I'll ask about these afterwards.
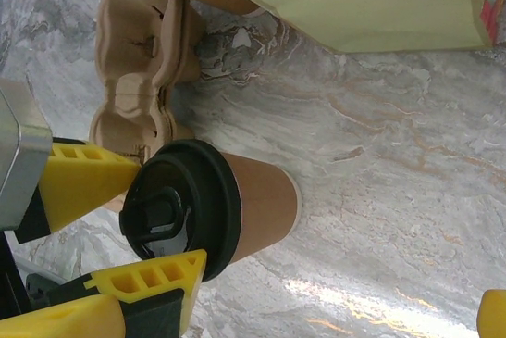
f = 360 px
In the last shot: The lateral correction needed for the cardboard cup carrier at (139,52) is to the left.
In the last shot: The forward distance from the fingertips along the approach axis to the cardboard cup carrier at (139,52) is 0.302m.
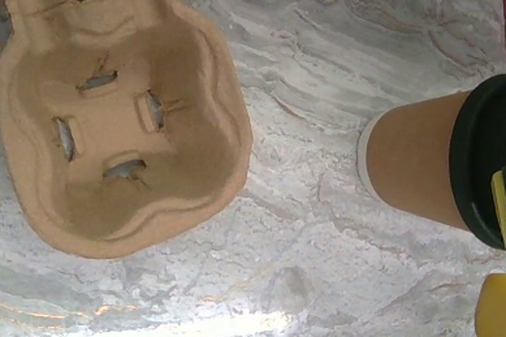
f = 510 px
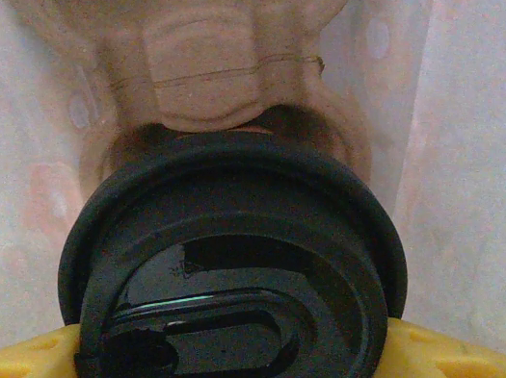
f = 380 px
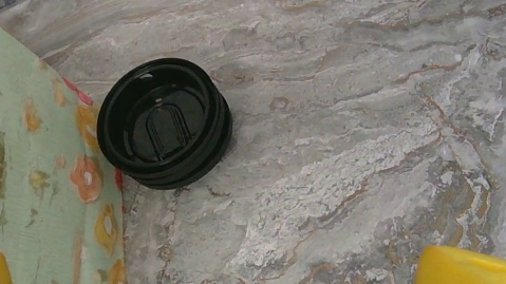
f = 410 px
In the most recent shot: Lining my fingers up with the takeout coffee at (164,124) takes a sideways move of 0.033m left.
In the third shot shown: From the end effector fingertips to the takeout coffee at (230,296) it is 0.021m.
